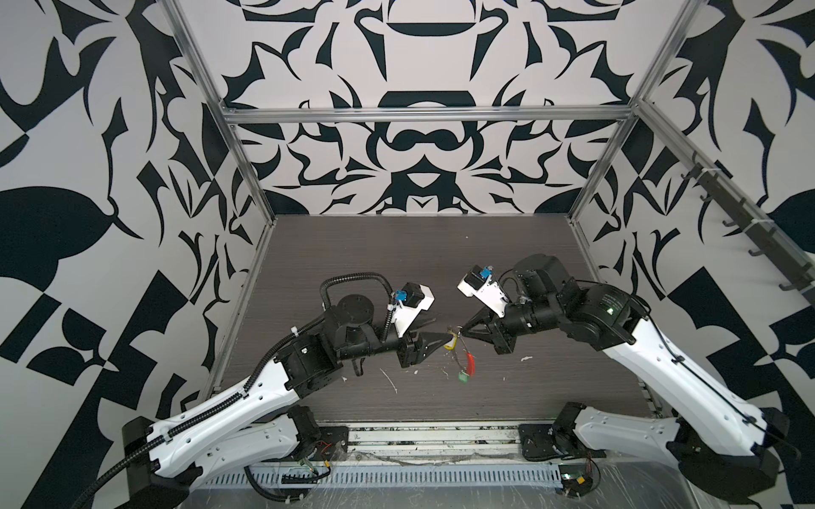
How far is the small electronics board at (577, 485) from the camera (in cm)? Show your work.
Real size ≈ 6.6 cm
Endpoints: (561, 485), (593, 485)
Apparent size = 593 − 561 = 32 px
Focal length ≈ 320 px
Distance = focal length × real size ÷ apparent size = 320 × 6.6 ÷ 32 = 66.0 cm
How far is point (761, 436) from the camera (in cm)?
38.1
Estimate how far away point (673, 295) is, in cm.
82.2
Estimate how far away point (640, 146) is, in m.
0.996
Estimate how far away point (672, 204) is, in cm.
82.0
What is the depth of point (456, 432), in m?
0.775
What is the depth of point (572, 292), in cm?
48.3
